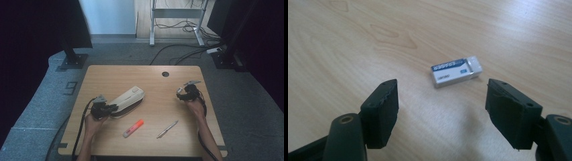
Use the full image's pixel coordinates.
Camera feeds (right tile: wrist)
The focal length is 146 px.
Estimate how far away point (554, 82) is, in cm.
13.7
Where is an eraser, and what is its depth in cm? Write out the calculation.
Position in the image: (455, 71)
Edges: (433, 77), (480, 64)
Apparent size = √((480 − 433)² + (77 − 64)²) = 49 px
Real size ≈ 4.4 cm
Distance from the camera = focal length × real size ÷ apparent size = 146 × 4.4 ÷ 49 = 13.1 cm
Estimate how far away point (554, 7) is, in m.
0.185
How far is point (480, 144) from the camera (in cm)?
11.1
